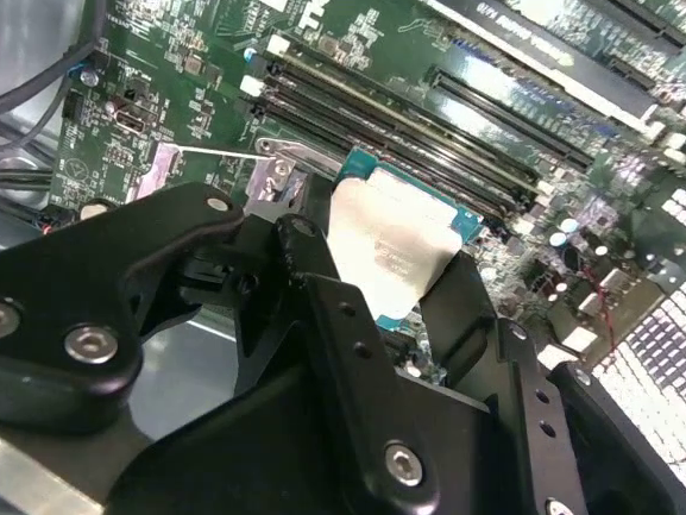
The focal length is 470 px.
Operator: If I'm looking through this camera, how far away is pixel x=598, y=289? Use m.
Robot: 0.257 m
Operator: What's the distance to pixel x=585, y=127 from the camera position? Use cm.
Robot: 22.8 cm
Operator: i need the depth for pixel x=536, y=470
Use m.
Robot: 0.073 m
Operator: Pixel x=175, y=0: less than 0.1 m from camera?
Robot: no
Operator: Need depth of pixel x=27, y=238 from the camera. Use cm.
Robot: 28.3 cm
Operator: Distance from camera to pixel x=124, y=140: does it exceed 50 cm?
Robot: no
